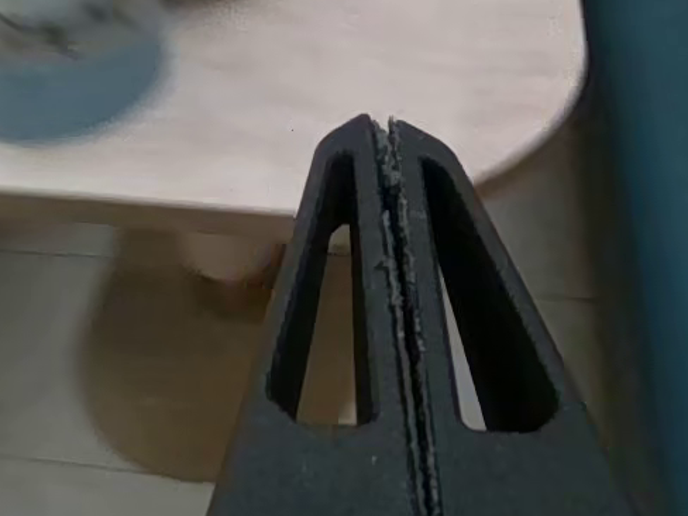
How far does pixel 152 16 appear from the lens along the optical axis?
44.2cm

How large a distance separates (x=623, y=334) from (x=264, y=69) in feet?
1.766

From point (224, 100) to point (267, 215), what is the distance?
0.082 metres

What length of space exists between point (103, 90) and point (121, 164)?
0.123ft

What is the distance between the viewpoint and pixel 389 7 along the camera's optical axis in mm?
515

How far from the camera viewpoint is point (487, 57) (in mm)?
486

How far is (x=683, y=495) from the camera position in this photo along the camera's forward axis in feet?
2.297

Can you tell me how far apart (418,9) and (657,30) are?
1.908ft

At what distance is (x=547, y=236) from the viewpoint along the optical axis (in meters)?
1.403

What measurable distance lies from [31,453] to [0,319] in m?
0.224

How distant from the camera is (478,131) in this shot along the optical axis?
1.467 ft

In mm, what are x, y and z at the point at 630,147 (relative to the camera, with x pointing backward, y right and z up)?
(-919, 285, 112)

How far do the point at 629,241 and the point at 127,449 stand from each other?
0.660 metres

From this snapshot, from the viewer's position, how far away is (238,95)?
46.5 centimetres

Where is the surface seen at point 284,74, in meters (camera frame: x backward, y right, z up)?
(-0.477, -0.033, 0.098)

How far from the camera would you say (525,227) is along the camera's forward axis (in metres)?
1.418

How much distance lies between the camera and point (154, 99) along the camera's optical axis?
1.517ft

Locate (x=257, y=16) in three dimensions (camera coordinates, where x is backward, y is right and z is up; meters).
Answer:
(-0.509, -0.050, 0.138)
